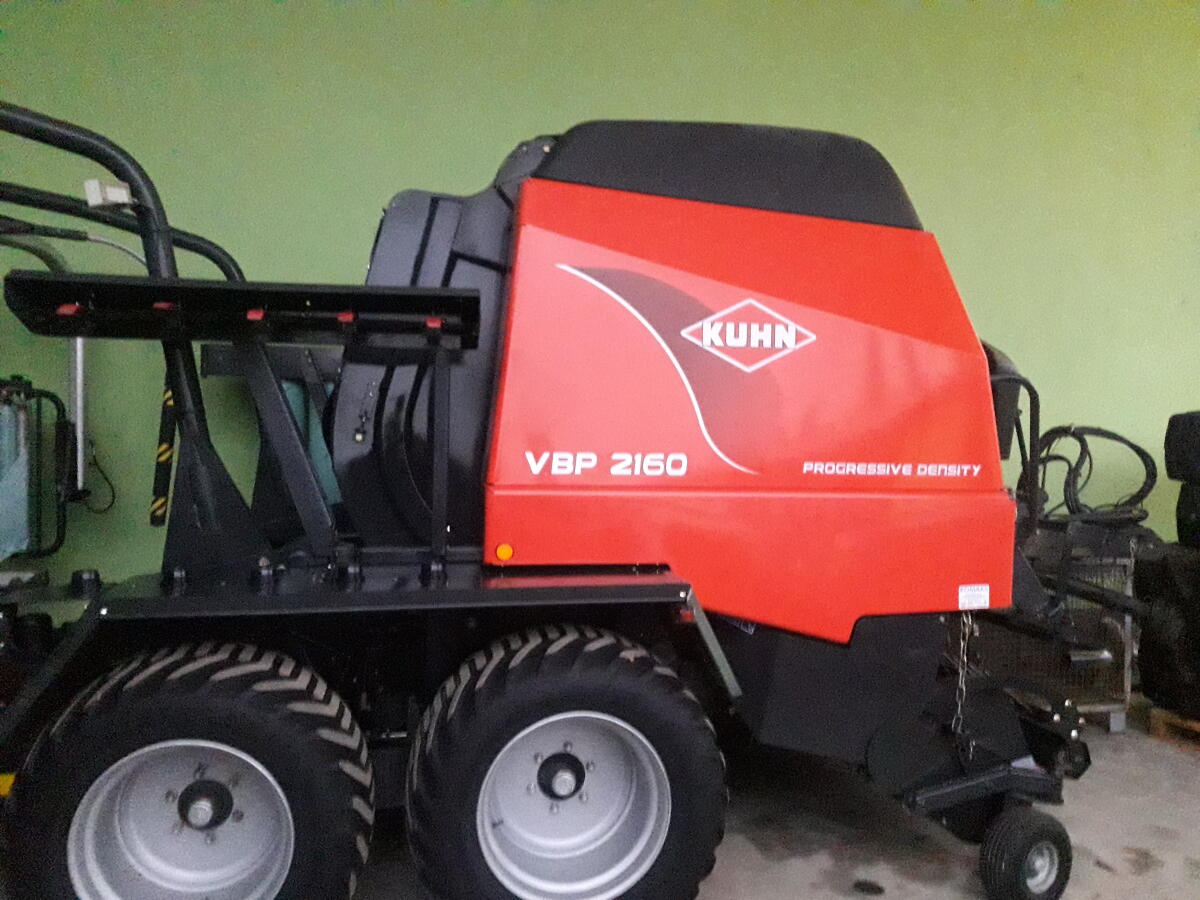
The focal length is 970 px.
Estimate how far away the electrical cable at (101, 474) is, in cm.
472.0
